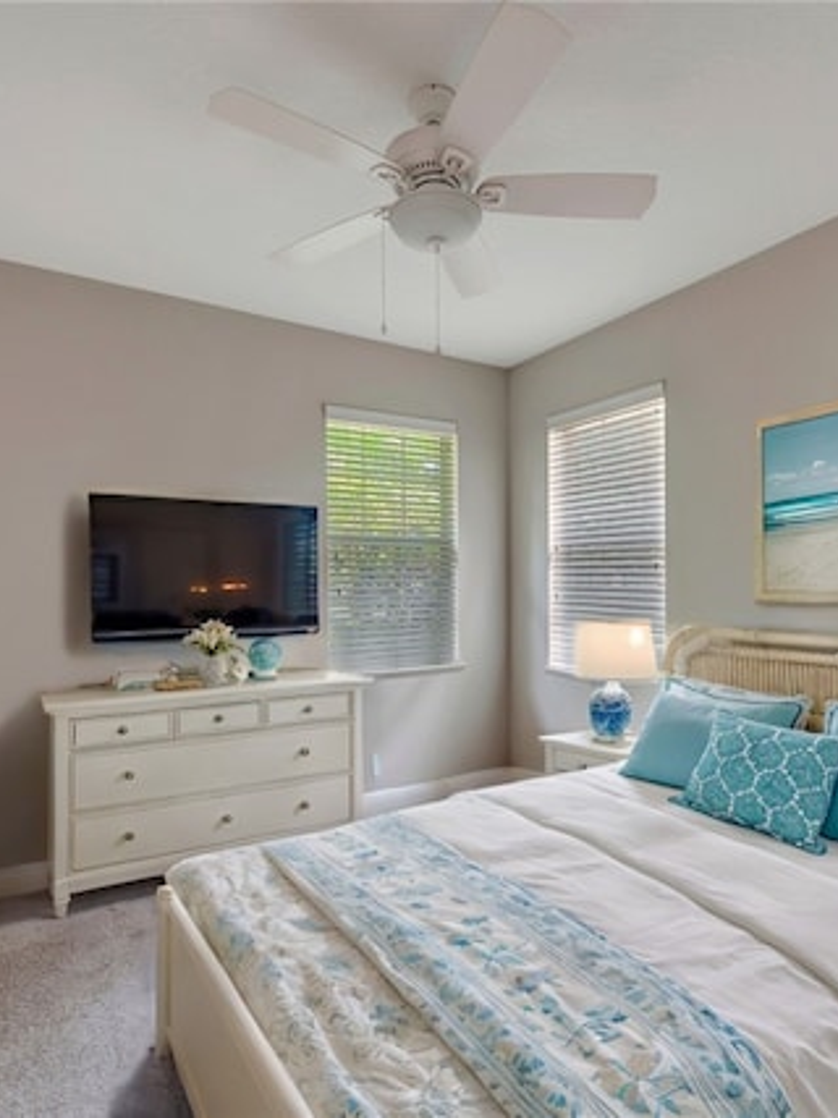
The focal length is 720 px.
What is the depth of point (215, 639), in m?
3.49
